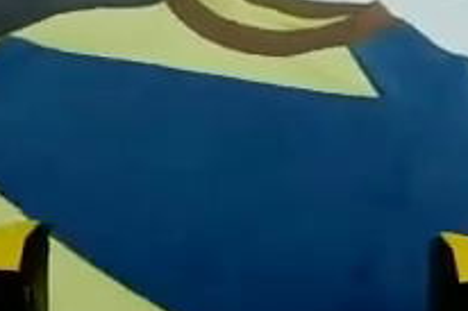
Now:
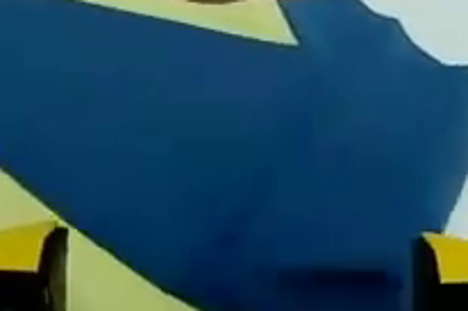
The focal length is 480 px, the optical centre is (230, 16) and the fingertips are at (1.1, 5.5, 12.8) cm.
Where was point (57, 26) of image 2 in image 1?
[116, 90]
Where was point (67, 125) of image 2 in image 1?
[146, 209]
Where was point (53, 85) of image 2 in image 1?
[124, 162]
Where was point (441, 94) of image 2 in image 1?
out of view
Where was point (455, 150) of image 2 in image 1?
out of view
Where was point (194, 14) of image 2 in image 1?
[262, 69]
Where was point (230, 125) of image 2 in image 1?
[322, 195]
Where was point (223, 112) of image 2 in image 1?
[313, 181]
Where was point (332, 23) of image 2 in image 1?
[407, 69]
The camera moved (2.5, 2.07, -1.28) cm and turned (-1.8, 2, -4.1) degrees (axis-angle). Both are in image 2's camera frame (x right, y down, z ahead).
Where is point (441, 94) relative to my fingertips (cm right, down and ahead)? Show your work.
Match in image 1: out of view, so can't triangulate
Estimated depth ≈ 19.9 cm
Right of the camera ≈ 9.5 cm
Down from the camera ≈ 3.5 cm
From the fingertips = (right, down, depth) - fingertips = (9.5, 3.5, 19.9) - (1.1, 5.5, 12.8) = (8.4, -2.0, 7.1) cm
If I closed now, would that point be between the fingertips? no
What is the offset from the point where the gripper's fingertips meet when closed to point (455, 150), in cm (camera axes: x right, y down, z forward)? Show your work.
Match in image 1: out of view, so can't triangulate
Estimated depth ≈ 17.2 cm
Right of the camera ≈ 9.0 cm
Down from the camera ≈ 5.4 cm
From the fingertips = (right, down, depth) - fingertips = (9.0, 5.4, 17.2) - (1.1, 5.5, 12.8) = (7.9, -0.1, 4.4) cm
If I closed now, would that point be between the fingertips? no
